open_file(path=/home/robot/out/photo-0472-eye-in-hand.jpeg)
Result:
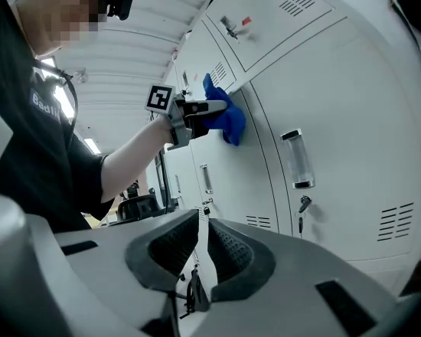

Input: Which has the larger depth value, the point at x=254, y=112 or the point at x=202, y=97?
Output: point at x=202, y=97
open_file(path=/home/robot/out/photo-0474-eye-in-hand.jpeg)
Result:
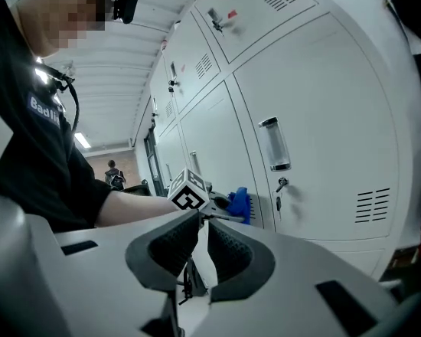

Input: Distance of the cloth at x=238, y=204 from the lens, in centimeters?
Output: 28.0
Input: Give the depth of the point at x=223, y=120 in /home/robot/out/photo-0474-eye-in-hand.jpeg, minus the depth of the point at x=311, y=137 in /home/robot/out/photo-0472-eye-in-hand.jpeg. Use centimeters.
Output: 13.7
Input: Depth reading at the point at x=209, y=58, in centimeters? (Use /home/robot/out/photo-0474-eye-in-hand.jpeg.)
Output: 27.3
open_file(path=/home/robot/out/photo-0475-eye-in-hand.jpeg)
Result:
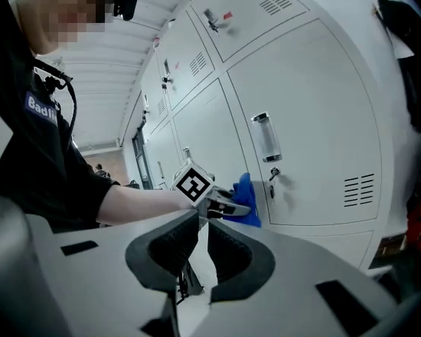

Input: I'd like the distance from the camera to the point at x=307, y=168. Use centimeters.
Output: 20.0
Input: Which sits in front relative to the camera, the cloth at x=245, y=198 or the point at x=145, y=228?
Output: point at x=145, y=228
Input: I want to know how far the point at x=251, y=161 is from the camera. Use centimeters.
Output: 28.2
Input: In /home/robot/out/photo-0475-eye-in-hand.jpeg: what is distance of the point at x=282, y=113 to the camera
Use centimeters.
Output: 20.3
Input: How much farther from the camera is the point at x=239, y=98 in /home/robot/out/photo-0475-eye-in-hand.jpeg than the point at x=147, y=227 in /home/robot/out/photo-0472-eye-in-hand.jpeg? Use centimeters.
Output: 18.4
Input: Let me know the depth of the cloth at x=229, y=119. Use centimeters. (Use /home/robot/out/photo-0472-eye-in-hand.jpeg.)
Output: 26.2
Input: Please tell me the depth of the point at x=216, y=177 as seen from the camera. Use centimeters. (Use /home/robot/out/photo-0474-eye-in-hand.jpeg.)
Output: 38.0
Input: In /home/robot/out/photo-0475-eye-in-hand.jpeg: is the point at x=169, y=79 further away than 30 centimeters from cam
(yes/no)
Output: Yes.
